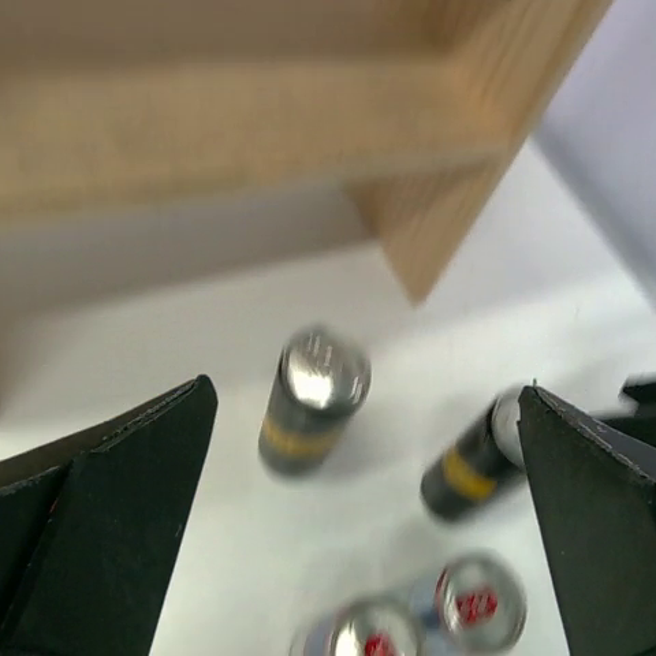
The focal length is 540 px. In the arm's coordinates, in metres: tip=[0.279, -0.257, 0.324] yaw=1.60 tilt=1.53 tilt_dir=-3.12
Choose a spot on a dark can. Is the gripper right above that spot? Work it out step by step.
Dark can: at (468, 604)
Where the gripper would land: (244, 595)
Offset right in the picture ≈ 0.108 m
Offset up in the picture ≈ -0.019 m
Picture right, in the arm's axes = (cos(yaw), sin(yaw)) = (cos(1.60), sin(1.60)) = (-0.029, 1.000)
Picture up, in the arm's axes = (-sin(yaw), cos(yaw)) = (-1.000, -0.029)
Move = offset right × picture right + offset up × picture up = 0.108 × (-0.029, 1.000) + (-0.019) × (-1.000, -0.029) = (0.016, 0.109) m
New position = tip + move = (0.279, -0.257) + (0.016, 0.109) = (0.295, -0.148) m
Distance to move = √(0.016² + 0.109²) = 0.110 m
Lined up (within 0.02 m)? 0.110 ≥ 0.02, so no
